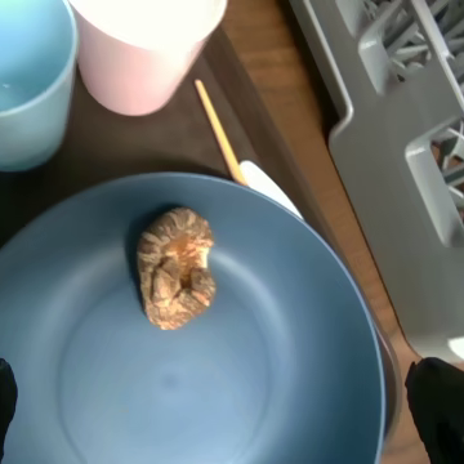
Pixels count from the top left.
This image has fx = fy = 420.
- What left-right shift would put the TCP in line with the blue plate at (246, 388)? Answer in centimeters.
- right by 1.9 centimetres
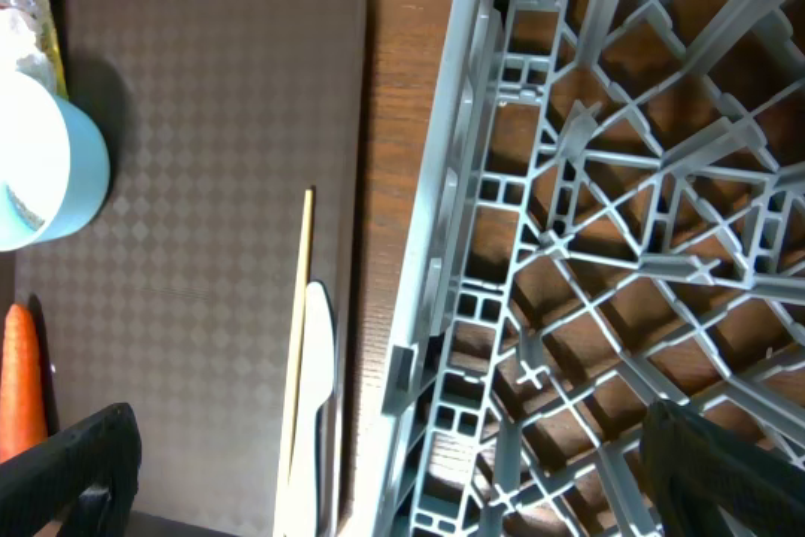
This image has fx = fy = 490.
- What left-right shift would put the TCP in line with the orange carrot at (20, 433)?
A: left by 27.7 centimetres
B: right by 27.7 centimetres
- A
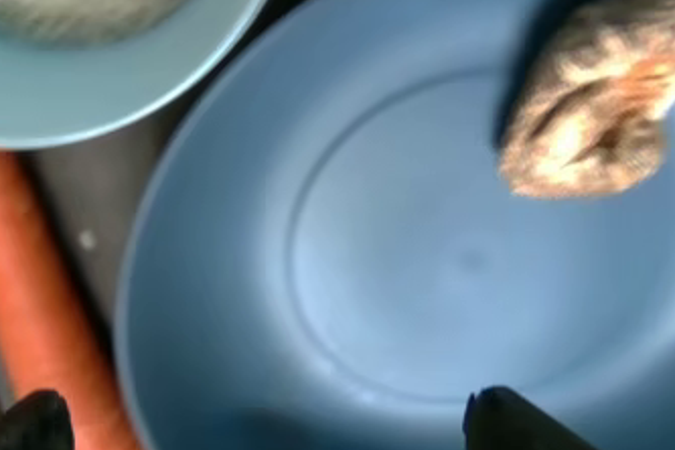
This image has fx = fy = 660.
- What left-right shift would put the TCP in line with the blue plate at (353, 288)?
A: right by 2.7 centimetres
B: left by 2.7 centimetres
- A
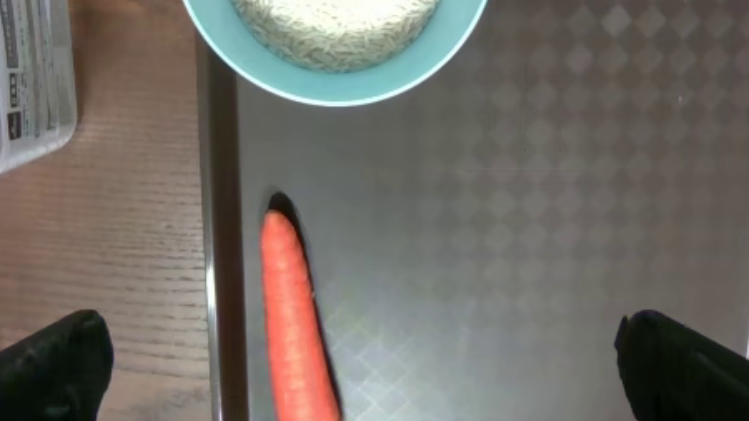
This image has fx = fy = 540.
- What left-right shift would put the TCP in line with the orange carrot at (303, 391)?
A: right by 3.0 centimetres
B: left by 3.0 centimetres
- B
